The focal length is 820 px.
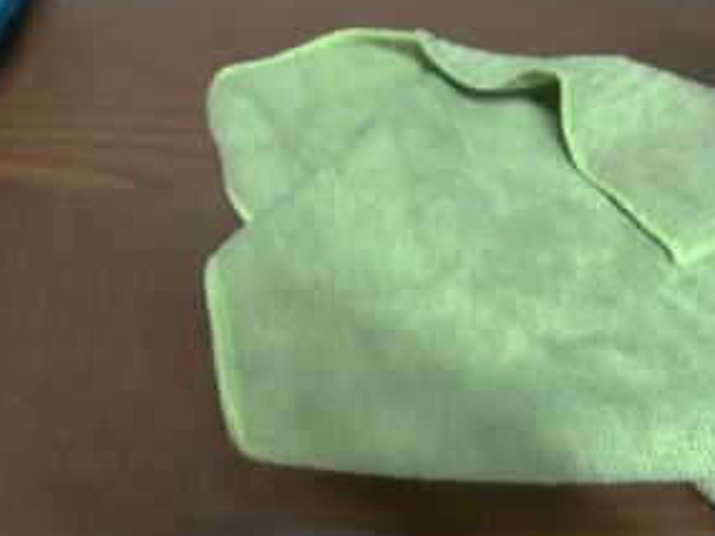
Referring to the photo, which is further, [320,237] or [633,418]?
[320,237]

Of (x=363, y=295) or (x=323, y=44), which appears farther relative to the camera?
(x=323, y=44)

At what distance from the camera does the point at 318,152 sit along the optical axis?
0.313m

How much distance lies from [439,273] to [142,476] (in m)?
0.116

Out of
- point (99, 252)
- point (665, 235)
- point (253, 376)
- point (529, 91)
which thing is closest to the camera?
point (253, 376)

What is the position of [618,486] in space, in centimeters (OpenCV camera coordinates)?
(7.6, 6.4, 24.6)

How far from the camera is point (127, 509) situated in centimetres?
23.2

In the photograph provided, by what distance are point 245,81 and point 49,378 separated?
0.147 meters

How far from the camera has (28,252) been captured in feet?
0.950

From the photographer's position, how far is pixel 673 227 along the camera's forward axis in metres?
0.315

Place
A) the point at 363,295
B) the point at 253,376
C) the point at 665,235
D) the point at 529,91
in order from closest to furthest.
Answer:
the point at 253,376 → the point at 363,295 → the point at 665,235 → the point at 529,91

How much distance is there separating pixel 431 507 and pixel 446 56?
0.196 m

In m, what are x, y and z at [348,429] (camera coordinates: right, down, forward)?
(-0.003, 0.046, 0.239)

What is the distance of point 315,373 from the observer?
0.248m

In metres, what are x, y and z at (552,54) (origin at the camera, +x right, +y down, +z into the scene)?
(0.093, -0.102, 0.387)

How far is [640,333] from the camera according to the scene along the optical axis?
0.282 m

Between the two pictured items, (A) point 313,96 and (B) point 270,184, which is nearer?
(B) point 270,184

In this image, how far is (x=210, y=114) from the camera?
32.6 cm

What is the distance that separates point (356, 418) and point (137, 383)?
7.1 centimetres

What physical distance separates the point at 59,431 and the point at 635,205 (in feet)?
0.733

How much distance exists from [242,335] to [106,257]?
0.071 metres

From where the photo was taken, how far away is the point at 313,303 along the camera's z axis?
0.263 meters

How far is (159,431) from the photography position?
248 mm
